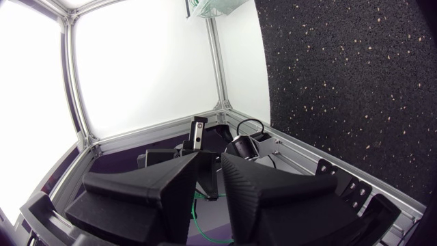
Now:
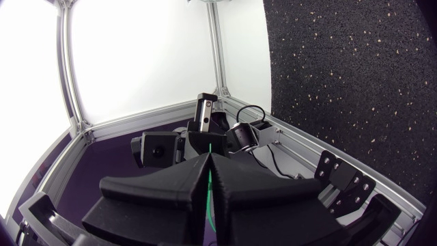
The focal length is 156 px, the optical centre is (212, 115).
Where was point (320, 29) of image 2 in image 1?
[312, 41]
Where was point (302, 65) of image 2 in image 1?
[297, 77]
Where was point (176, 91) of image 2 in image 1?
[179, 106]
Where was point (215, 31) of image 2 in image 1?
[215, 46]
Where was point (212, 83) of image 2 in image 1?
[213, 96]
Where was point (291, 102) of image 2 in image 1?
[288, 114]
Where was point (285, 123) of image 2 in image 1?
[283, 134]
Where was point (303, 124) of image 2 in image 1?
[301, 134]
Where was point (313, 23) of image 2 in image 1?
[305, 36]
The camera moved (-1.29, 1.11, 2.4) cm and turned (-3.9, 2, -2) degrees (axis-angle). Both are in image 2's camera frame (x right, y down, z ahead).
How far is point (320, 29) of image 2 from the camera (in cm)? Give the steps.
Same point in image 1: (312, 41)
Lens distortion: too large to triangulate
Estimated depth ≈ 22.7 cm
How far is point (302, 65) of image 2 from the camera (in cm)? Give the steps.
Same point in image 1: (297, 77)
Lens distortion: too large to triangulate
Estimated depth ≈ 31.2 cm
